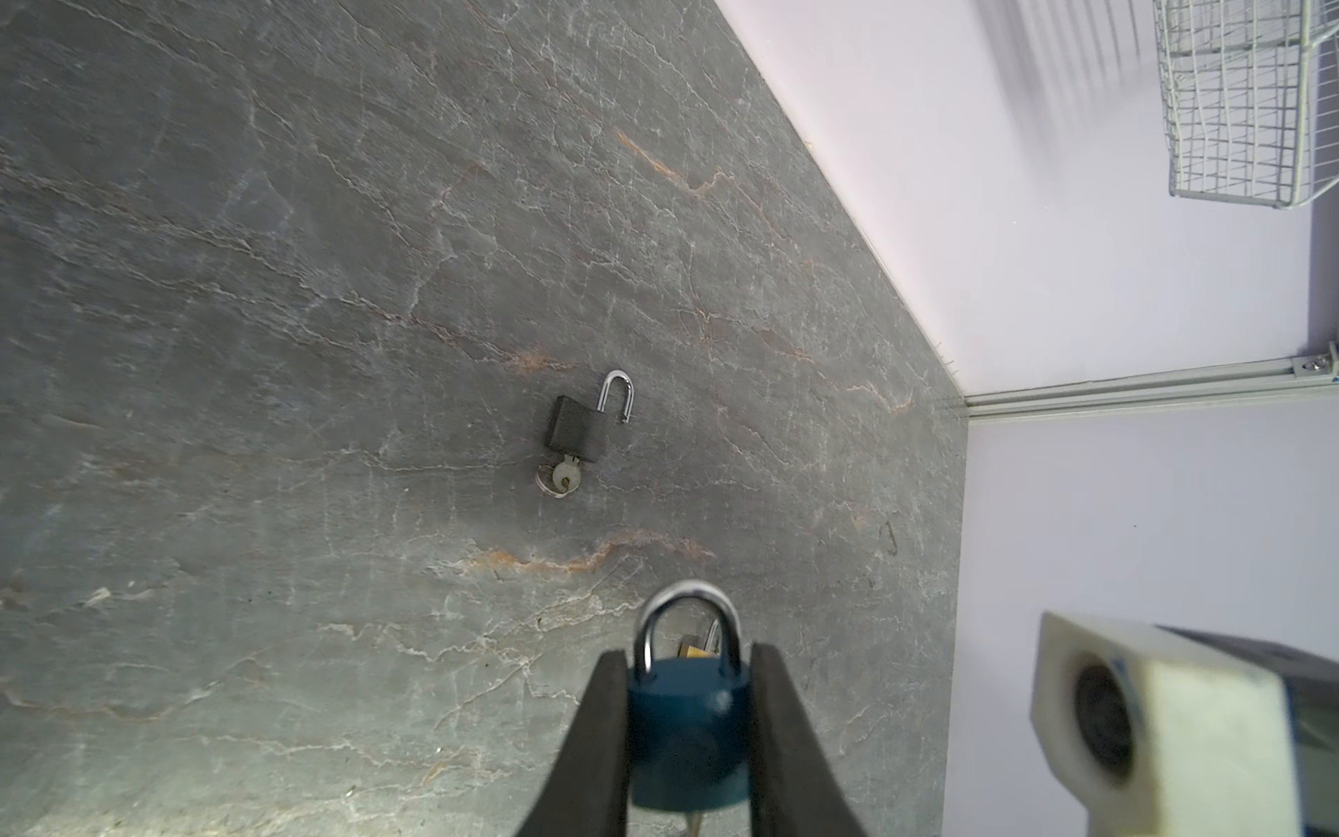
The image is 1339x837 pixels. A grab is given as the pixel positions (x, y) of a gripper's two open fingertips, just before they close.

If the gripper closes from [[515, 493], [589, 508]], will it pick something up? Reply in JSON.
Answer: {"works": false, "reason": "slips"}

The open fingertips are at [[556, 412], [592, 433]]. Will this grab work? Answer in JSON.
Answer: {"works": false, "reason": "too_narrow"}

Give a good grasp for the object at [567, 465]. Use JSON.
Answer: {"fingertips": [[525, 434], [605, 463]]}

